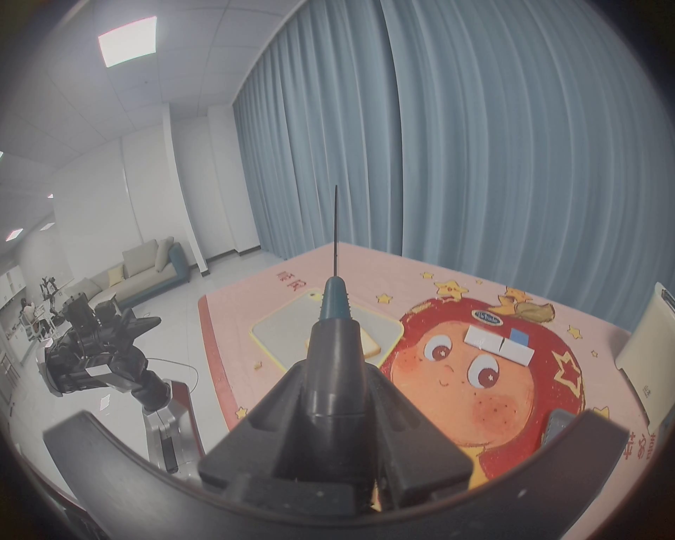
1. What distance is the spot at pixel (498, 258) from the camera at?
Around 705 mm.
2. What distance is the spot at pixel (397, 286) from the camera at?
Around 434 mm.
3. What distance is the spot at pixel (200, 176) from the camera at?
Around 2535 mm.
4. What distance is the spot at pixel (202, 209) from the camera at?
Around 2744 mm.
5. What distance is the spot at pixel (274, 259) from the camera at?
Around 2867 mm.
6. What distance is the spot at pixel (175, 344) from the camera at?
Around 1319 mm.
